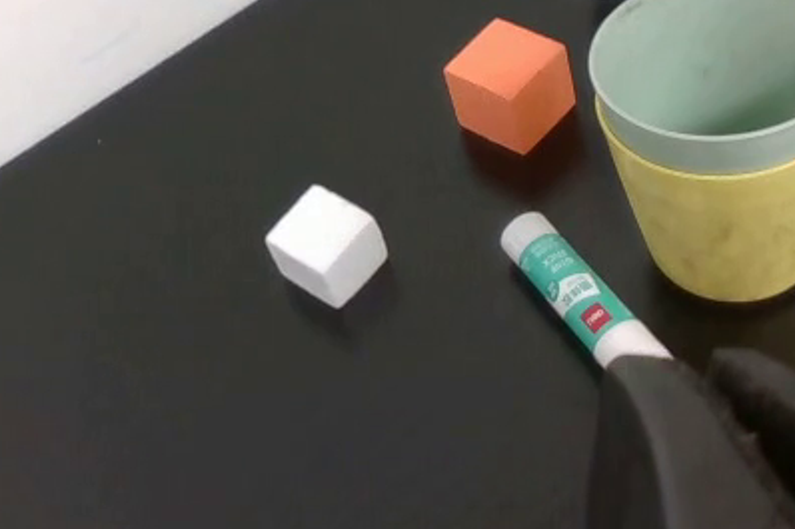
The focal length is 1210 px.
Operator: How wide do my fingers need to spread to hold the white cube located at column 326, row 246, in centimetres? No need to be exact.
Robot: It's about 4 centimetres across.
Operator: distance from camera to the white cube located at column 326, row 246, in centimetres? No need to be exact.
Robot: Somewhere near 49 centimetres.
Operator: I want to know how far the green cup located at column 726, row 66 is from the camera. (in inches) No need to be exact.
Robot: Its depth is about 17 inches.
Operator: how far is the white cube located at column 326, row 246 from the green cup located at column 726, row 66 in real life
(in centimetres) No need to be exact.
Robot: My estimate is 16 centimetres.
